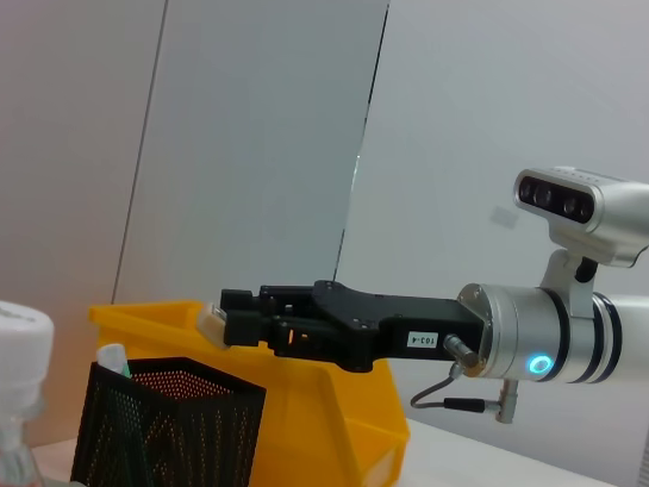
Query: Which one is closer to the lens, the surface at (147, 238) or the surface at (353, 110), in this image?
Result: The surface at (147, 238).
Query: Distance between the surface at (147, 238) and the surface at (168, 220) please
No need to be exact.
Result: 29 millimeters.
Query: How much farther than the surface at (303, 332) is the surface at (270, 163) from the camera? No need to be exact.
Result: 360 millimeters.
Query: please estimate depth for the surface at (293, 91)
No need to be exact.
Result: 791 millimeters.
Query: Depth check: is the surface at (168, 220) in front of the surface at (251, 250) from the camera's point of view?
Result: Yep.
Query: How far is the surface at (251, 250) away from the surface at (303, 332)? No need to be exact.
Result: 369 millimeters.
